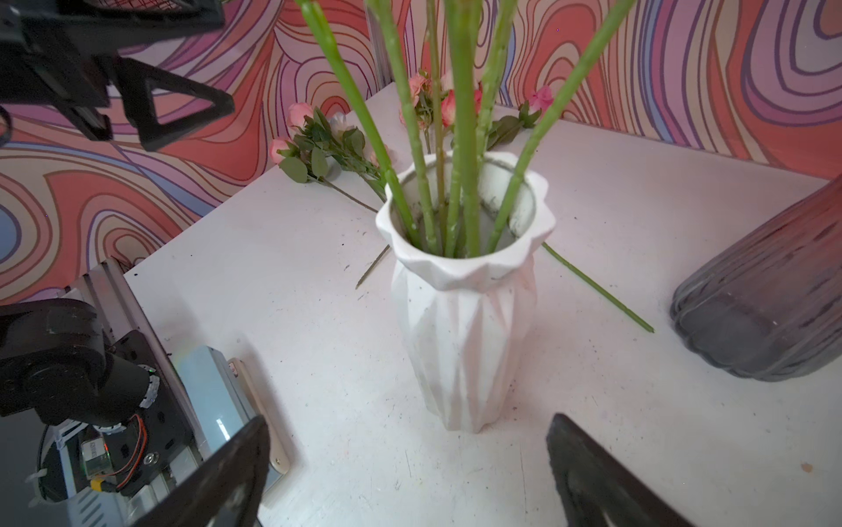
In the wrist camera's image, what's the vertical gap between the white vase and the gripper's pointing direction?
In the gripper's frame, the white vase's up/down displacement from the approach line is 17 mm up.
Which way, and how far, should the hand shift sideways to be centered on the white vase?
The TCP must translate sideways to align with the white vase, by 27 mm right.
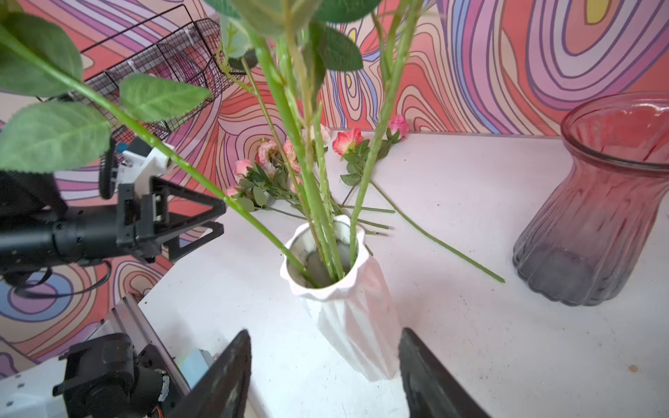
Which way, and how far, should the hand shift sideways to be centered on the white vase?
The TCP must translate sideways to align with the white vase, by 24 mm right.
